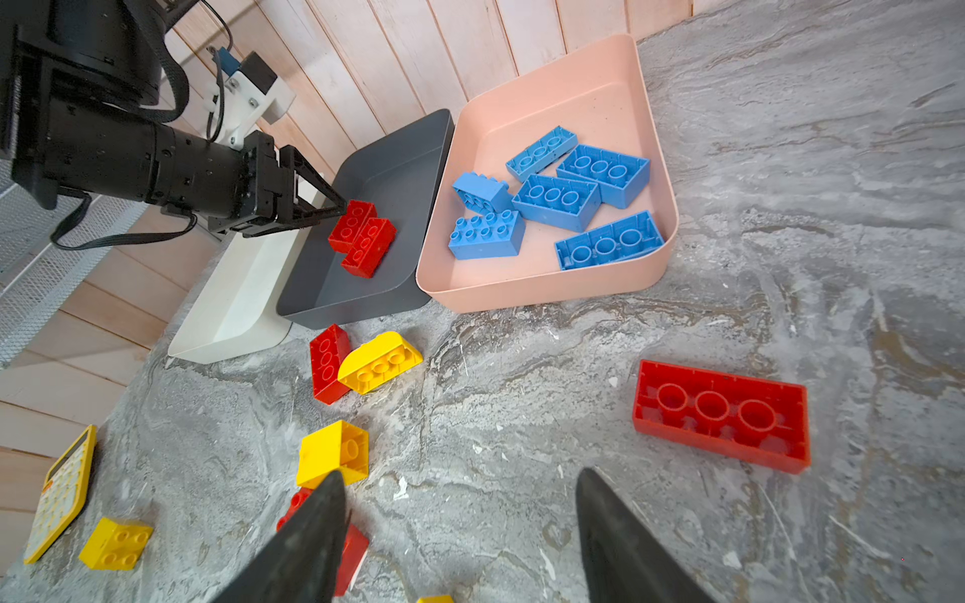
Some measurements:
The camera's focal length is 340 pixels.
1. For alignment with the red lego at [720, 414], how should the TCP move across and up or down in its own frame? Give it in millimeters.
right by 125; down by 31
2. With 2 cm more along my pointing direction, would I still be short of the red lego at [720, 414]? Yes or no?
yes
